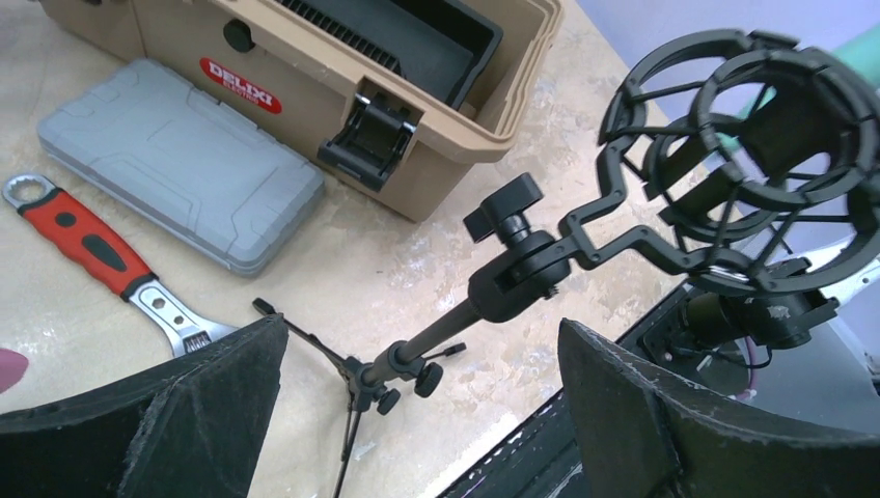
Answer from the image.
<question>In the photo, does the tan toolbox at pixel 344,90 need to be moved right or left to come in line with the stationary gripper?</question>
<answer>Right</answer>
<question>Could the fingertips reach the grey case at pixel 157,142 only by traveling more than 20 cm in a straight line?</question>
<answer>Yes</answer>
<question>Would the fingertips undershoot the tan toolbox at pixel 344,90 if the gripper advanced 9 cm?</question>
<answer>Yes</answer>
